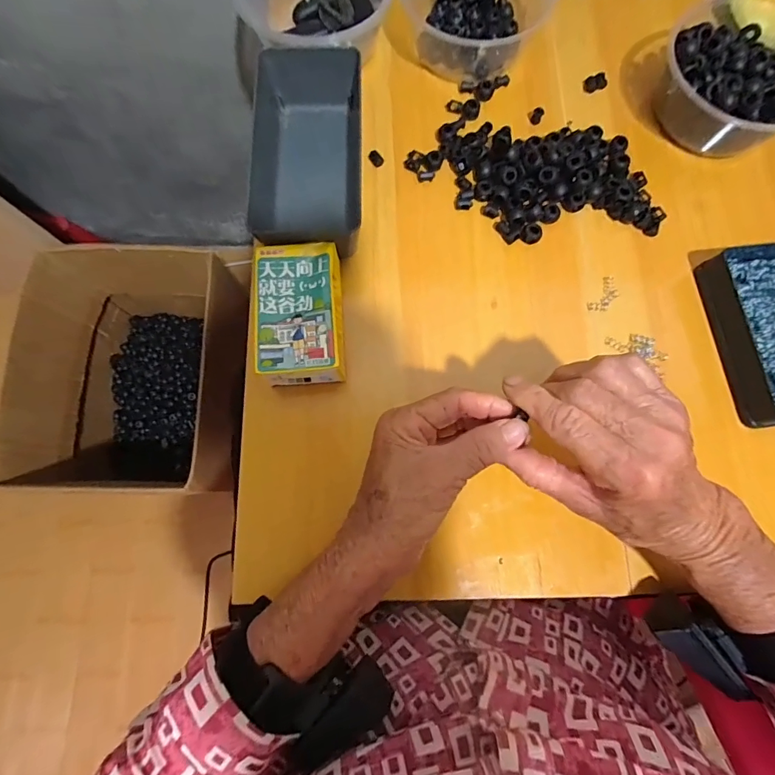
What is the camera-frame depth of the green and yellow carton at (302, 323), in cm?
34.1
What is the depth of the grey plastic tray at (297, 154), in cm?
37.4
